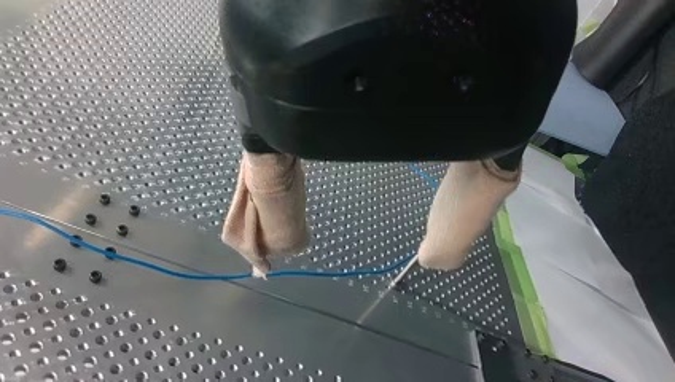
Which one is farther, camera-wise: the surface at (640,293) or the thin rod @ (405,271)?
Looks like the surface at (640,293).

The surface at (70,355) is less than 7.6 inches from camera, true?
No

Please give distance of the surface at (577,91) from the surface at (34,210). Answer in inches.
Looks like 54.9 inches.

Of the two, the surface at (577,91) and the surface at (527,206), which one is farther back?
The surface at (577,91) is farther.

From where this photo was taken, how far away is the surface at (626,201) (inches)?
Its depth is about 40.2 inches.

